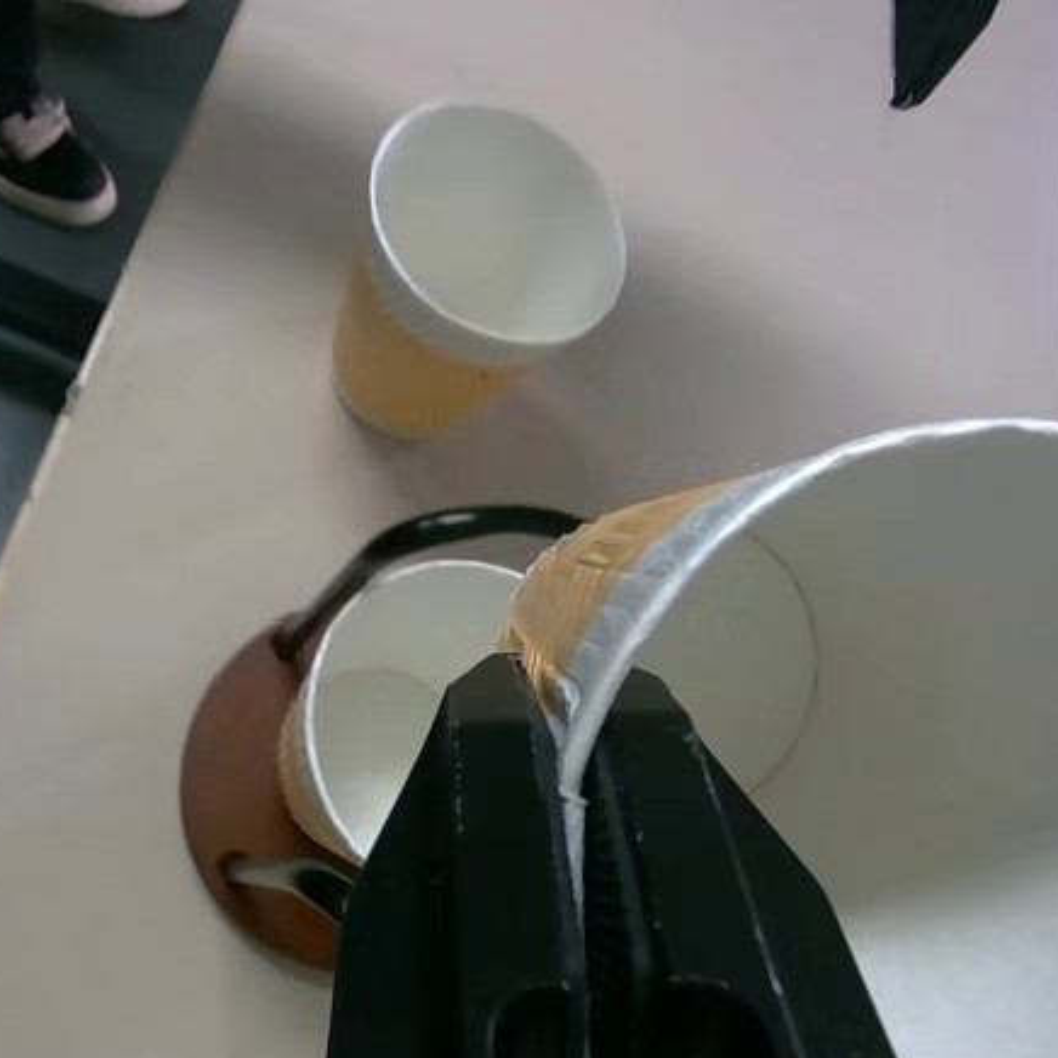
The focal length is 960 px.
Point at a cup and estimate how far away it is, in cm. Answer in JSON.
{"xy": [488, 265], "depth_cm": 28.9}
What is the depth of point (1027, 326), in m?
0.452
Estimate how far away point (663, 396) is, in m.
0.364
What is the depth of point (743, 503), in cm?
7.6
